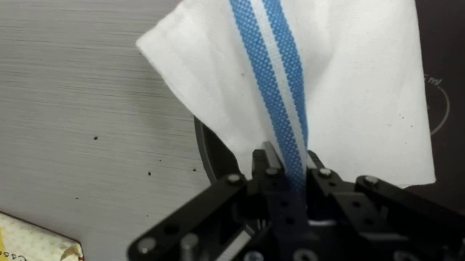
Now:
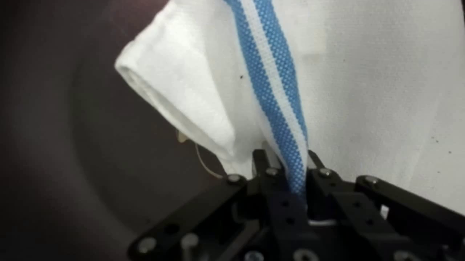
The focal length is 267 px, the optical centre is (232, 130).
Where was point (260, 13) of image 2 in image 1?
moved
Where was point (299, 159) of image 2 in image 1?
moved
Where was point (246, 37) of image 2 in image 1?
moved
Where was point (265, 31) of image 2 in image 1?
moved
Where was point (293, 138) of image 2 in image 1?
moved
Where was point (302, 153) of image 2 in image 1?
moved
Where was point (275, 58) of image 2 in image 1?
moved
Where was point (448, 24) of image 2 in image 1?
out of view
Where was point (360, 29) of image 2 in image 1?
out of view
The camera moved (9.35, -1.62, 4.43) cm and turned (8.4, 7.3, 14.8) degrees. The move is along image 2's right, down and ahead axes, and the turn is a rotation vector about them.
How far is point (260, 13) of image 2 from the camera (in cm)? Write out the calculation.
Same point in image 1: it moved, so can't triangulate
Depth by eye: about 12.1 cm
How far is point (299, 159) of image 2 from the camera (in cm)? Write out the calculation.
Same point in image 1: it moved, so can't triangulate
Depth by eye: about 13.4 cm
